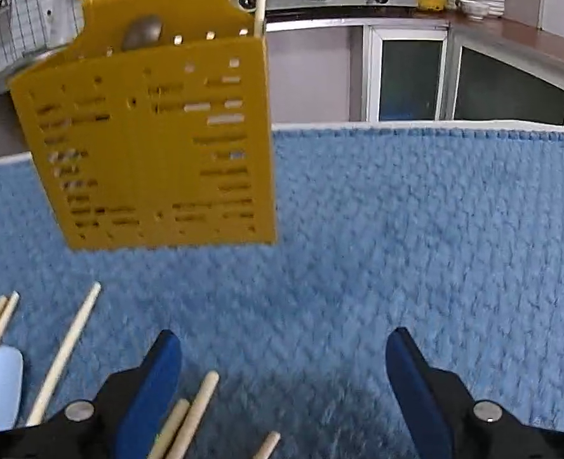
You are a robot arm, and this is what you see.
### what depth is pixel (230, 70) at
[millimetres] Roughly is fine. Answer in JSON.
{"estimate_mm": 184}

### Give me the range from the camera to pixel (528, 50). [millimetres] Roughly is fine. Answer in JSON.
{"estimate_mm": 810}

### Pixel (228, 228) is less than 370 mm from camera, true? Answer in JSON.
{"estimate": true}

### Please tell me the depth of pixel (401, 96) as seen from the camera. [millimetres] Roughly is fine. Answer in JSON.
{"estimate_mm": 1217}

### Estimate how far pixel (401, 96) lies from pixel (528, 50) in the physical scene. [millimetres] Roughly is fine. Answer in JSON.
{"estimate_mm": 482}

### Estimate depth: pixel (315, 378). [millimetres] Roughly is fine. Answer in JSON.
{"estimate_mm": 174}

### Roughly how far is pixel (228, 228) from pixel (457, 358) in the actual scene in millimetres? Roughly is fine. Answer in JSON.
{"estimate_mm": 155}

